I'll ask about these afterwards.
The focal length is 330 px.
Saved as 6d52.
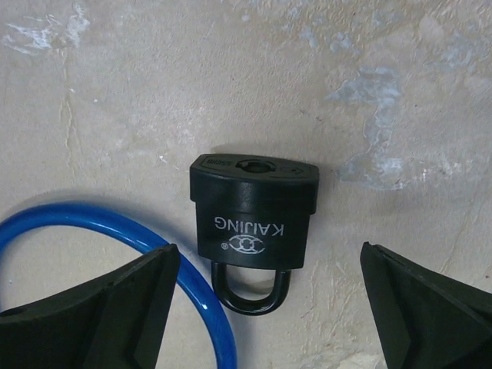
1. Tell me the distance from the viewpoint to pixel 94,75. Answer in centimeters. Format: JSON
{"answer_cm": 16.6}
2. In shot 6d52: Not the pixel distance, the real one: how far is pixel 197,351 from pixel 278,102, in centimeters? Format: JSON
{"answer_cm": 16.4}
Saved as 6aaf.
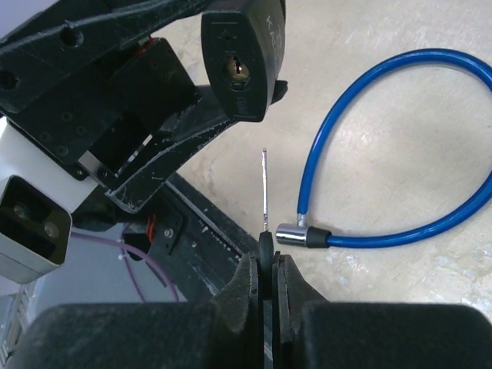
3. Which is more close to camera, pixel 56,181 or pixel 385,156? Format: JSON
{"answer": "pixel 56,181"}
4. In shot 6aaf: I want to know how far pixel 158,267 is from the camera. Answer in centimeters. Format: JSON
{"answer_cm": 53.9}
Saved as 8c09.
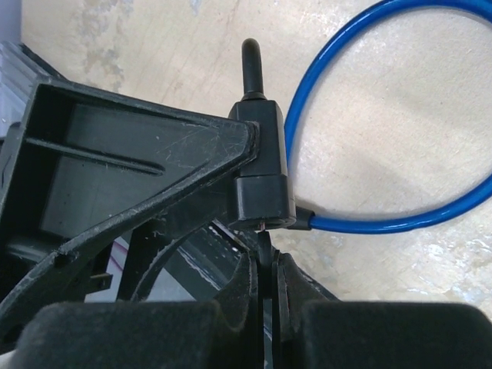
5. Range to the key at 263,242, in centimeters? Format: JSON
{"answer_cm": 13.3}
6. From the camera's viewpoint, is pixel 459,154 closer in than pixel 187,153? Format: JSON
{"answer": false}
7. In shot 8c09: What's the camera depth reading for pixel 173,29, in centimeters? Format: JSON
{"answer_cm": 37.8}
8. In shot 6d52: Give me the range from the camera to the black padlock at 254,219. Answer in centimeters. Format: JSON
{"answer_cm": 14.6}
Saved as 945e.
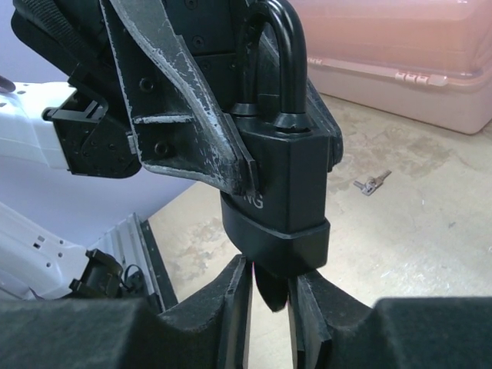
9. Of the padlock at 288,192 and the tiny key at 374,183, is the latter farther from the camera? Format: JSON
{"answer": true}
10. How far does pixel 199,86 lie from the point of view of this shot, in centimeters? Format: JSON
{"answer_cm": 11.9}
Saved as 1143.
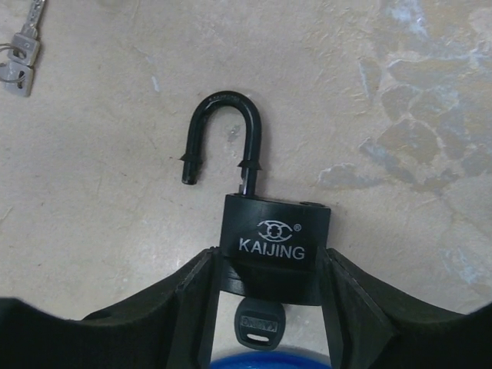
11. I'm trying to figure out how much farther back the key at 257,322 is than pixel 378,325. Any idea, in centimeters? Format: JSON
{"answer_cm": 10.4}
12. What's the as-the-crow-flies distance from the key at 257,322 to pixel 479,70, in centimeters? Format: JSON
{"answer_cm": 16.9}
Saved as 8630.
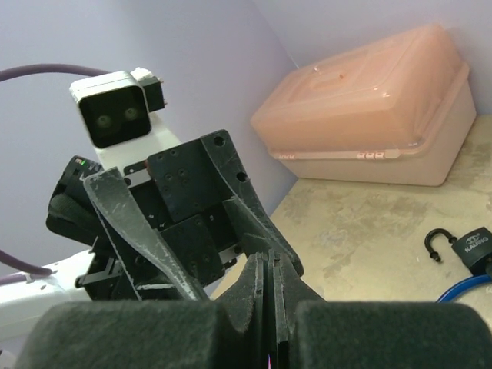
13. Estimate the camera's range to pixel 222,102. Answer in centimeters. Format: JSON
{"answer_cm": 80.2}
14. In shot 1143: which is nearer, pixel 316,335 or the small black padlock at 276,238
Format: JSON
{"answer": "small black padlock at 276,238"}
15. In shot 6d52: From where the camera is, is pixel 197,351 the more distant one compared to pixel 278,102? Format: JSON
{"answer": true}
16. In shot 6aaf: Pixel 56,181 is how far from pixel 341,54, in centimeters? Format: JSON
{"answer_cm": 30.6}
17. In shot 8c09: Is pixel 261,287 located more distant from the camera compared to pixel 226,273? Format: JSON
{"answer": false}
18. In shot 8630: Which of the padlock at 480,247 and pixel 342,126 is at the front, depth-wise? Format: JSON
{"answer": "padlock at 480,247"}
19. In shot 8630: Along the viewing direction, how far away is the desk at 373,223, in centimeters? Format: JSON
{"answer_cm": 60.8}
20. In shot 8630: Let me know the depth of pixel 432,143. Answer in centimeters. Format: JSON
{"answer_cm": 49.7}
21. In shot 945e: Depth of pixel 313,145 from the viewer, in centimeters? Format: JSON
{"answer_cm": 10.0}
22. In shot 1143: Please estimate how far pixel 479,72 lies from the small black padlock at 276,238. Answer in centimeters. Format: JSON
{"answer_cm": 13.0}
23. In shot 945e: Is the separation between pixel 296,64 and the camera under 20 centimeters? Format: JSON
{"answer": true}
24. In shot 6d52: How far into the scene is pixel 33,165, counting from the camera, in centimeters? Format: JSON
{"answer_cm": 18.9}
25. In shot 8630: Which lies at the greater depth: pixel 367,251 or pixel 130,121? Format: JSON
{"answer": "pixel 367,251"}
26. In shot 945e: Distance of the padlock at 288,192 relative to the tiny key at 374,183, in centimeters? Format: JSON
{"answer_cm": 46.2}
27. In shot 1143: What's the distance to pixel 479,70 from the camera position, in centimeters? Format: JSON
{"answer_cm": 15.6}
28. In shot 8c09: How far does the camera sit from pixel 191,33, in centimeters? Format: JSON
{"answer_cm": 36.4}
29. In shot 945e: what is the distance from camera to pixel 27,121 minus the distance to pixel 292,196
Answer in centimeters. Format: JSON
{"answer_cm": 16.8}
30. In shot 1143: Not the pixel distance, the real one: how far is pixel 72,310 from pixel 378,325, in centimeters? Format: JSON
{"answer_cm": 20.8}
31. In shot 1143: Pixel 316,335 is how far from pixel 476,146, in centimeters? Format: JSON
{"answer_cm": 13.1}
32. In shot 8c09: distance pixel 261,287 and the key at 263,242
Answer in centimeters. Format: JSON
{"answer_cm": 1.8}
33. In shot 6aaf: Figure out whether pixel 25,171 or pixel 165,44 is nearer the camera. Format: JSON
{"answer": "pixel 25,171"}
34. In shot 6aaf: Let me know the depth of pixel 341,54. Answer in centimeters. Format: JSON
{"answer_cm": 36.4}
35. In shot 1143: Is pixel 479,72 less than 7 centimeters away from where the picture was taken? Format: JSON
{"answer": false}
